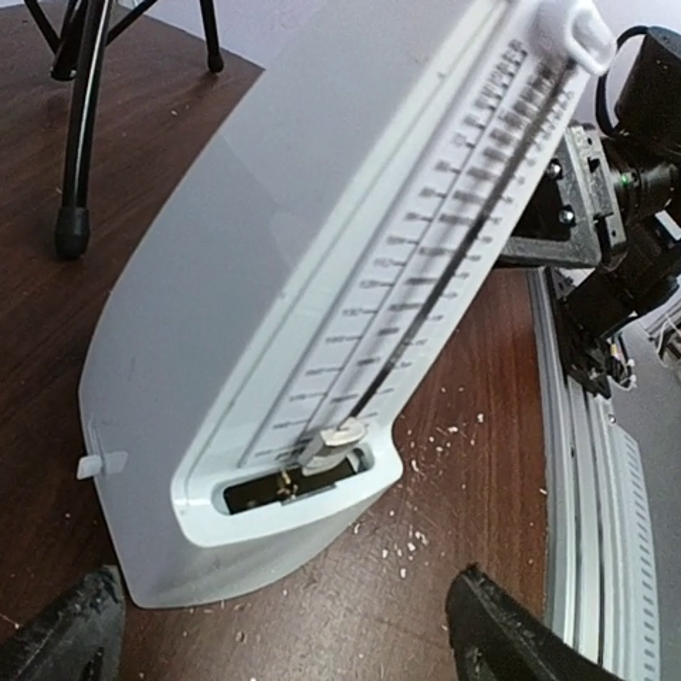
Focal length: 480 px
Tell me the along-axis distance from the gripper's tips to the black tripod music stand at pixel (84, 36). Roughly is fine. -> About 0.18 meters.
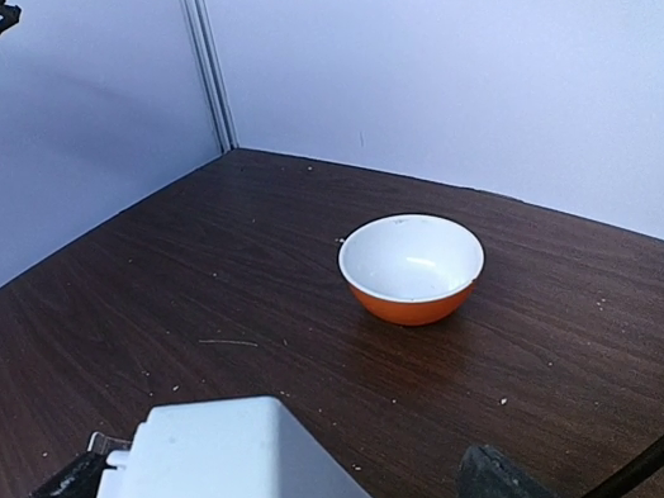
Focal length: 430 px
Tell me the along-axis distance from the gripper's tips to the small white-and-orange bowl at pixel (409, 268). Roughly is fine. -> About 0.27 meters.
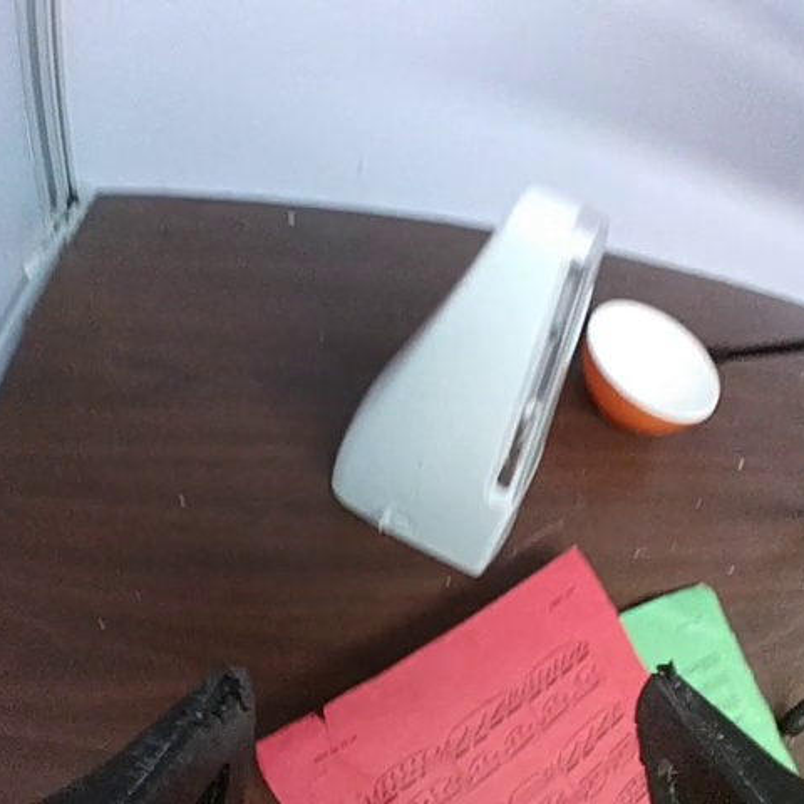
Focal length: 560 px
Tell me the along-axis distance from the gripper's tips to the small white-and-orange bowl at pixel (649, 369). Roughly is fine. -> About 0.36 meters.
